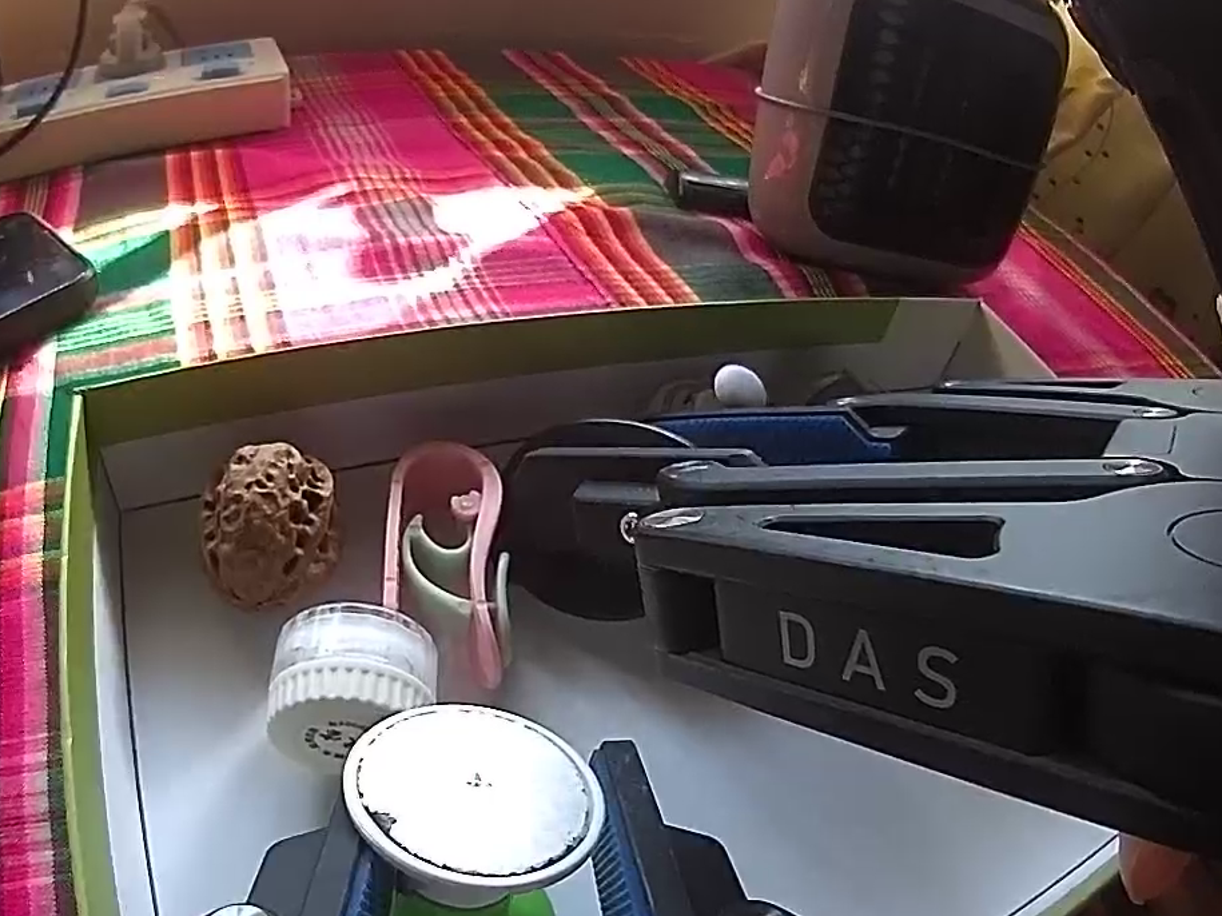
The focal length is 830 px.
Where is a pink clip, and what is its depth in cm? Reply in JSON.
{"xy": [441, 497], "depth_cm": 16.1}
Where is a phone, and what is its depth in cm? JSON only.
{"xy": [4, 286], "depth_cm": 20.7}
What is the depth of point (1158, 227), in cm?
51.8
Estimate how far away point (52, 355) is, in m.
0.203
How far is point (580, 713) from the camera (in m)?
0.150
